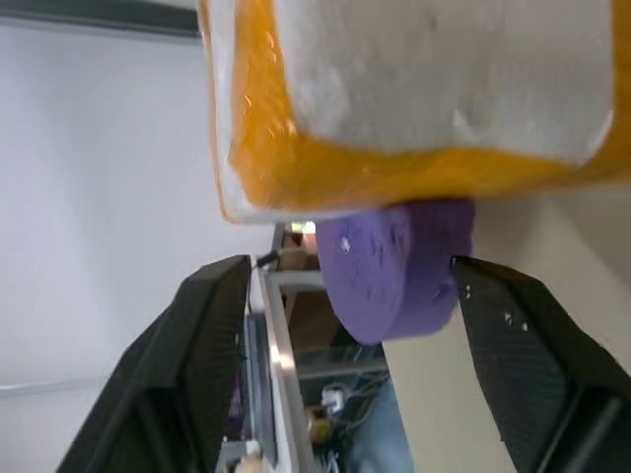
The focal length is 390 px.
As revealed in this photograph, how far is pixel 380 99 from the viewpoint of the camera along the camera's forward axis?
63 millimetres

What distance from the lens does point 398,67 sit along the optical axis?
0.204 feet

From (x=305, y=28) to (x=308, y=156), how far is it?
20mm

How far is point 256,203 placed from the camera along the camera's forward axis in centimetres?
8.2

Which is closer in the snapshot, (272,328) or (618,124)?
(618,124)

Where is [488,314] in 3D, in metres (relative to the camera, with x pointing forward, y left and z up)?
(0.083, -0.038, -0.017)

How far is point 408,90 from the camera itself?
0.207 ft

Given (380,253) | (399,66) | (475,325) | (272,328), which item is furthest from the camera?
(272,328)

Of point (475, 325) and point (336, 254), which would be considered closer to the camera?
point (475, 325)

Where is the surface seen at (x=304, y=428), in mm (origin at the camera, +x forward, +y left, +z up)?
(855, 21, -422)

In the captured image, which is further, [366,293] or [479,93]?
[366,293]

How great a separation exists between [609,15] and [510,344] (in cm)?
6.0

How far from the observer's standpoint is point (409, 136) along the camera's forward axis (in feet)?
0.218

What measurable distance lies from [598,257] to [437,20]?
85 millimetres

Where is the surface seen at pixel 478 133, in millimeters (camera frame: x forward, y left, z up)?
(68, -29, 18)

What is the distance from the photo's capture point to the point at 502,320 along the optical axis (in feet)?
0.253

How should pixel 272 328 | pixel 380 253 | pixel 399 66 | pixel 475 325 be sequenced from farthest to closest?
pixel 272 328 > pixel 380 253 > pixel 475 325 > pixel 399 66

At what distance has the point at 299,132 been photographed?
63 mm

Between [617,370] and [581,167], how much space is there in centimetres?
4.0

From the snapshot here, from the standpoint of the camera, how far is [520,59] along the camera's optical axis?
0.064 meters

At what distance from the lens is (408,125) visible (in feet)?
0.215
